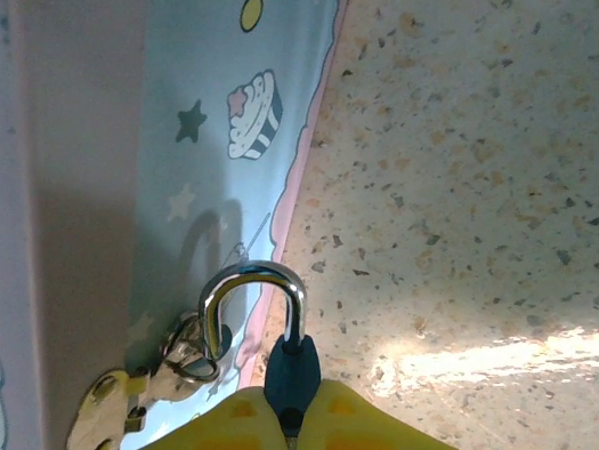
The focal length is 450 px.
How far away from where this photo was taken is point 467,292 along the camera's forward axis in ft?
0.340

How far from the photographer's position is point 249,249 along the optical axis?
0.099 m

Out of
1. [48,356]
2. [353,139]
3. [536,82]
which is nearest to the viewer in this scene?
[48,356]

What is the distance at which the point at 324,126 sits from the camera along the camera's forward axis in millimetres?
109

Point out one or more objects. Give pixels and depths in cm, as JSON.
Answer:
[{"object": "padlock", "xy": [291, 378], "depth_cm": 8.7}]

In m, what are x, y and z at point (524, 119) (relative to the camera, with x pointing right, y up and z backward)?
(0.044, 0.020, -0.088)

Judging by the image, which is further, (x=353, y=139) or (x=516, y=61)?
(x=353, y=139)

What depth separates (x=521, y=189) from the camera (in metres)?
0.092

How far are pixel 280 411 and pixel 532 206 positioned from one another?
6.4 centimetres

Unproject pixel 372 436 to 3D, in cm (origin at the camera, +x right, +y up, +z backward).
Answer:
(1.2, -3.4, -7.0)

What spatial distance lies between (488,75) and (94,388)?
0.091 meters

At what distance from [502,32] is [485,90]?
0.035ft

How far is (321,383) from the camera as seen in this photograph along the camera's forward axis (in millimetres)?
90

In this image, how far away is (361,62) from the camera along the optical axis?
0.100m

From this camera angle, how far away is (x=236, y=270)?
8.2cm

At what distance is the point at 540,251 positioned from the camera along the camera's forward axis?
0.307 feet

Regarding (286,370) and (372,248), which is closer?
(286,370)

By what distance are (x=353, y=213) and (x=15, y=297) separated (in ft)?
0.254
